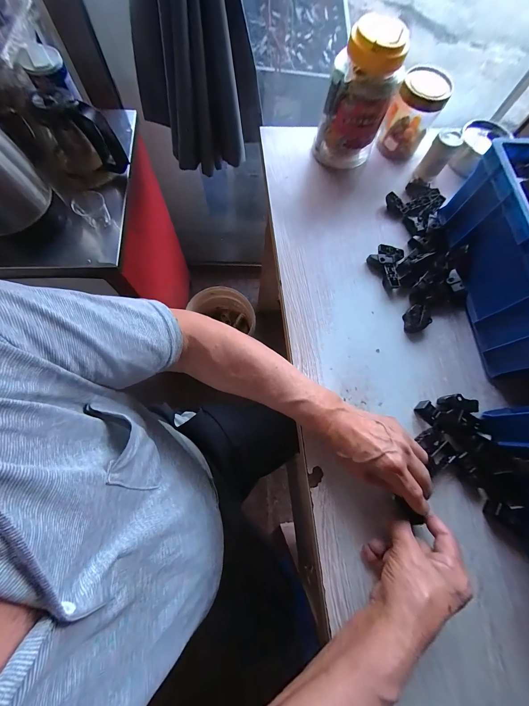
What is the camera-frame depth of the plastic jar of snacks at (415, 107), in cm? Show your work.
Opposite edges: (436, 68), (389, 159)
True span parallel to the image plane ≈ 19.1 cm
Span in the image = √((436 − 389)² + (159 − 68)²) = 102 px
Focal length ≈ 250 px
Depth = focal length × true span / span in the image = 250 × 19.1 / 102 = 46.8 cm
